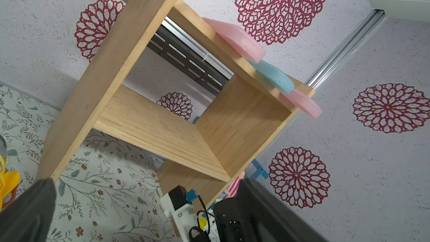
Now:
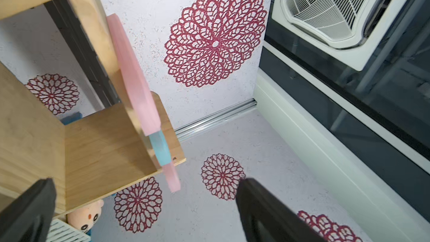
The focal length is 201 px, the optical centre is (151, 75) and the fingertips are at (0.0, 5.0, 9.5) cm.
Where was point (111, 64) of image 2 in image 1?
[210, 32]
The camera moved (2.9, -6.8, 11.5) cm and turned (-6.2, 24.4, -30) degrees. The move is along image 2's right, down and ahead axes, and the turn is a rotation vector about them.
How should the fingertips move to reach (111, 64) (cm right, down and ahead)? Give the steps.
Match in image 1: (210, 32)
Lens distortion: small, but non-square pixels can throw off triangulation
Depth ≈ 20.7 cm
Right of the camera = (x − centre x) × depth ÷ focal length = (111 − 151) × 20.7 ÷ 201 = -4.1 cm
Down from the camera = (y − centre y) × depth ÷ focal length = (64 − 75) × 20.7 ÷ 201 = -1.1 cm
Offset = (right, down, depth) − fingertips = (-4.1, -1.1, 20.7) − (0.0, 5.0, 9.5) = (-4.1, -6.1, 11.2) cm
Between the fingers? no
